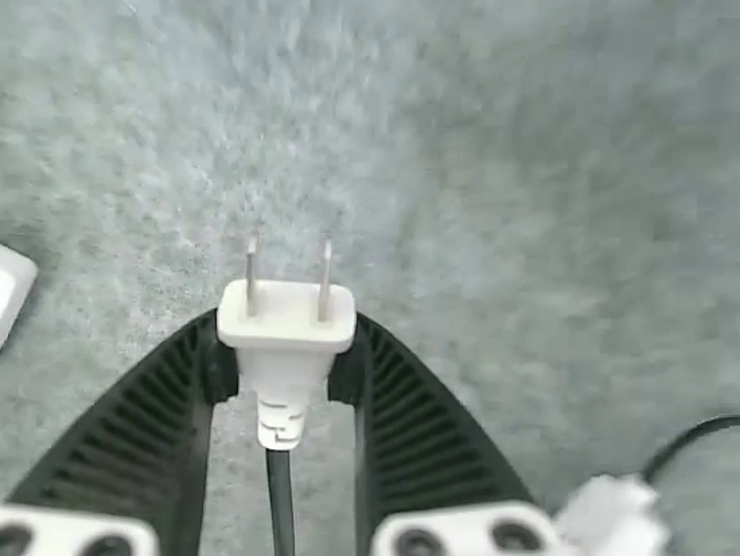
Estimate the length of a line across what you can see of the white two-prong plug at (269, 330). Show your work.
Physical span: about 2.5 cm
Edge pixels: (220, 304), (332, 363)
Span in the image = sqrt((332 - 220)^2 + (363 - 304)^2) = 127 px
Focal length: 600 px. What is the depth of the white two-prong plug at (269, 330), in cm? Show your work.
Distance = focal length * physical span / span in the image = 600 * 2.5 / 127 = 11.8 cm
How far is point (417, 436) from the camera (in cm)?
9.4
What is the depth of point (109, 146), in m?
0.209
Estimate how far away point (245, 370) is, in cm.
12.3
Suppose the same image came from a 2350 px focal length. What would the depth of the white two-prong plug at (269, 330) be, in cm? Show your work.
Distance = focal length * physical span / span in the image = 2350 * 2.5 / 127 = 46.3 cm
